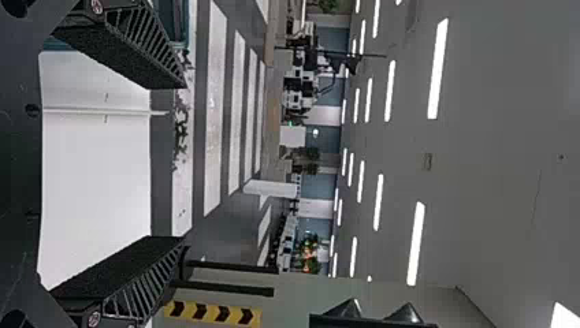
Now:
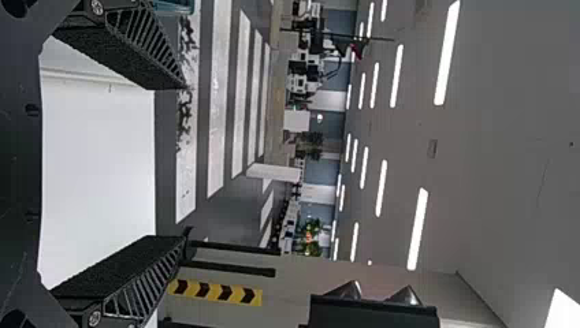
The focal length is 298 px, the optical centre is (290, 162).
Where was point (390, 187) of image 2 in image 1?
[387, 201]
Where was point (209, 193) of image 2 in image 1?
[206, 211]
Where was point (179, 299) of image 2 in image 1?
[175, 322]
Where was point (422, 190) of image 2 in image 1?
[419, 204]
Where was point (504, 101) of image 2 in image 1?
[495, 115]
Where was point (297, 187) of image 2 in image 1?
[295, 203]
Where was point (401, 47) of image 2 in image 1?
[393, 63]
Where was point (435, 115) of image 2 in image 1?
[429, 129]
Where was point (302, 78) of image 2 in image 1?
[298, 94]
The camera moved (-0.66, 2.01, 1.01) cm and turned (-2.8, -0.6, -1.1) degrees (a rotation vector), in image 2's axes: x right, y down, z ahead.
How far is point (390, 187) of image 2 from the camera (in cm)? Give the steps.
Match in image 1: (387, 201)
Lens distortion: small
Without the rotation = (387, 201) rotated by (2.8, 0.6, 1.1) degrees = (389, 188)
Shift in x = 389 − 390 = -1 px, too small to triangulate
Depth by eye ≈ 578.1 cm
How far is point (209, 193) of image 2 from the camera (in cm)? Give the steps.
Match in image 1: (206, 211)
Lens distortion: small
Without the rotation = (206, 211) rotated by (2.8, 0.6, 1.1) degrees = (209, 194)
Shift in y = 194 − 193 = 1 px, too small to triangulate
Depth by eye ≈ 332.3 cm
